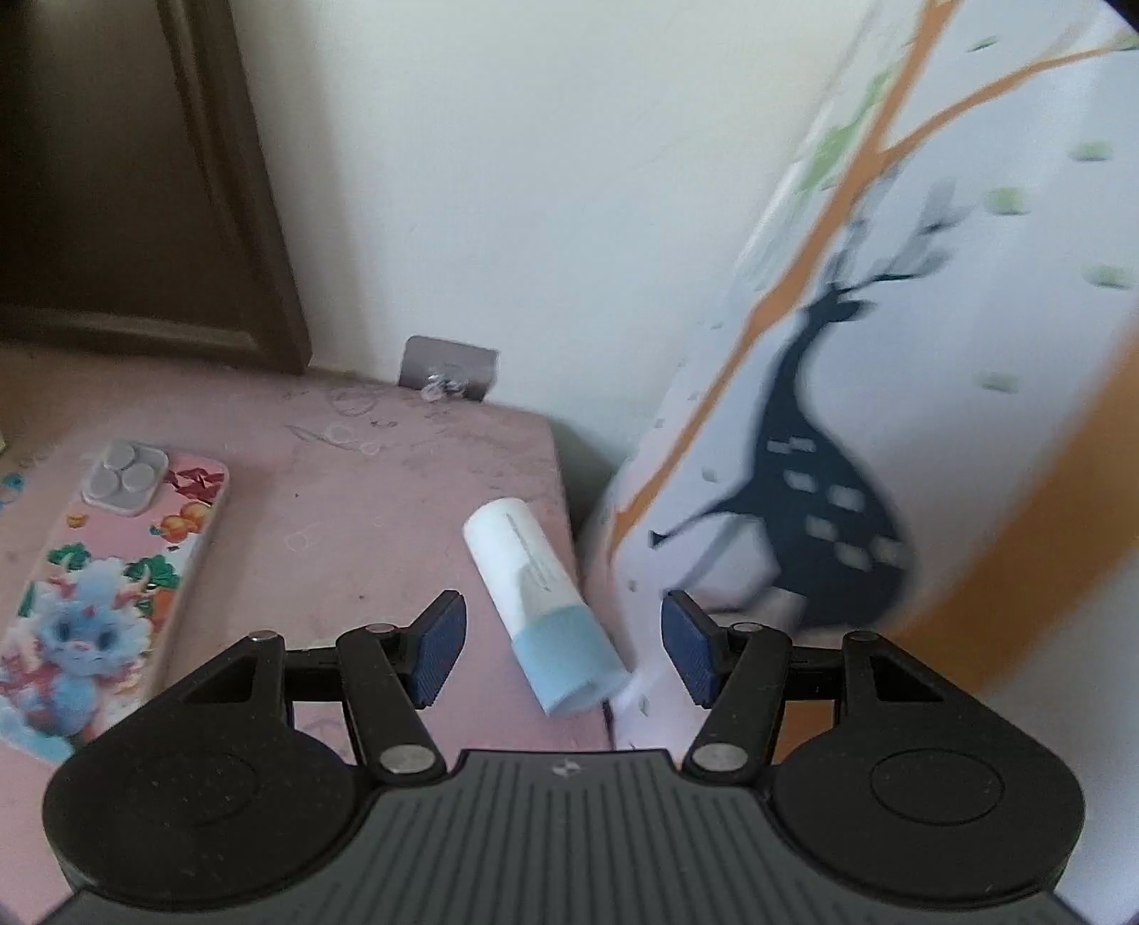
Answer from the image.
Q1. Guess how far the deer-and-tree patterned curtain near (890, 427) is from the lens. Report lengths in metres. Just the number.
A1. 0.10

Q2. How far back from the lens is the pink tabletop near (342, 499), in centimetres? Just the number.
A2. 23

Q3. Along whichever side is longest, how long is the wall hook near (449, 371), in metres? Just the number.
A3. 0.06

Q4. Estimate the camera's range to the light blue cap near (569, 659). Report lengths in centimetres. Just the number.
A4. 18

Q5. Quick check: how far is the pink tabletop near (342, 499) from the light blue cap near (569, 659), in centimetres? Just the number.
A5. 13

